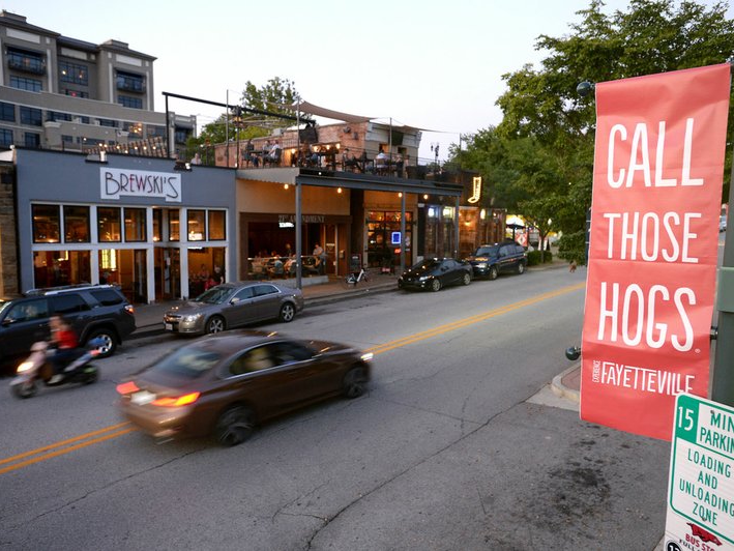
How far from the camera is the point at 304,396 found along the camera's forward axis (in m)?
9.28

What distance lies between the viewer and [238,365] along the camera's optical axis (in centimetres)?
848

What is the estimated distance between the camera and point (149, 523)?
237 inches

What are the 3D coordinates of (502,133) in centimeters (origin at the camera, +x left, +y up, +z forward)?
(-364, 382, 1476)

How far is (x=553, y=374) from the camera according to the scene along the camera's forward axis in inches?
466

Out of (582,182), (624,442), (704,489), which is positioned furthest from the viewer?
(582,182)

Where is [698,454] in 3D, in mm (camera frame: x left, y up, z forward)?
(-1737, -936, 2863)

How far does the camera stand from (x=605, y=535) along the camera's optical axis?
576 centimetres

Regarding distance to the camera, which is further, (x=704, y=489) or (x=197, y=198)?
(x=197, y=198)

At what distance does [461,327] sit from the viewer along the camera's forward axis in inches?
649

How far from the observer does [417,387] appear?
35.6 feet

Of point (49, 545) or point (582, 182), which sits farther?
point (582, 182)

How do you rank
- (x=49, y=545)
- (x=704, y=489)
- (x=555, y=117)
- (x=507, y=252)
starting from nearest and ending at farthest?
1. (x=704, y=489)
2. (x=49, y=545)
3. (x=555, y=117)
4. (x=507, y=252)

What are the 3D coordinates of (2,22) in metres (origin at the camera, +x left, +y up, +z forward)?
(42.68, 29.66, 65.54)

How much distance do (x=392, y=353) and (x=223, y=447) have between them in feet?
20.0

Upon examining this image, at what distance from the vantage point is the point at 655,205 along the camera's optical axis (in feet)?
11.3

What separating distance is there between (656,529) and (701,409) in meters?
3.88

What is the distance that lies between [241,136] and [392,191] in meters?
32.5

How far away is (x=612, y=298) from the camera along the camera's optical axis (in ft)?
12.0

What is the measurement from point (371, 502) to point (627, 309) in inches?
161

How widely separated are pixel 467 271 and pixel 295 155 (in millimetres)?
9949

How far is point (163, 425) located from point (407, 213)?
26.7 metres

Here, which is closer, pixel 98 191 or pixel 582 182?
pixel 582 182
